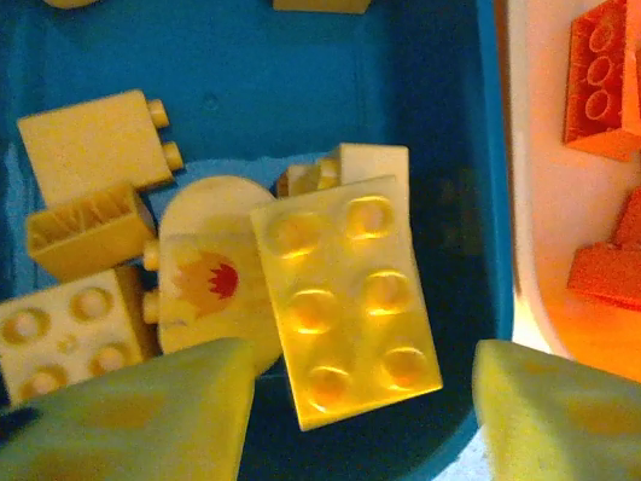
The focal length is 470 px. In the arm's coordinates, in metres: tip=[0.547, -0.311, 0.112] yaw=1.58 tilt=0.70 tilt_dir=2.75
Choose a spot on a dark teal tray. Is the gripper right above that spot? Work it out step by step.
Dark teal tray: pixel (333, 59)
Spot straight below the gripper: (340, 348)
Gap right in the image: about 0.015 m
Gap up in the image: about 0.102 m
Image right, in the arm's axes = (cos(yaw), sin(yaw)) = (cos(1.58), sin(1.58)) = (-0.009, 1.000)
Image up, in the arm's axes = (-sin(yaw), cos(yaw)) = (-1.000, -0.009)
Move = gap right * image right + gap up * image up = 0.015 * (-0.009, 1.000) + 0.102 * (-1.000, -0.009) = (-0.102, 0.014) m
New position = tip + move = (0.547, -0.311) + (-0.102, 0.014) = (0.445, -0.297) m
Length of the move = sqrt((-0.102)^2 + 0.014^2) = 0.103 m
Lined up (within 0.02 m)? 0.103 >= 0.02, so no
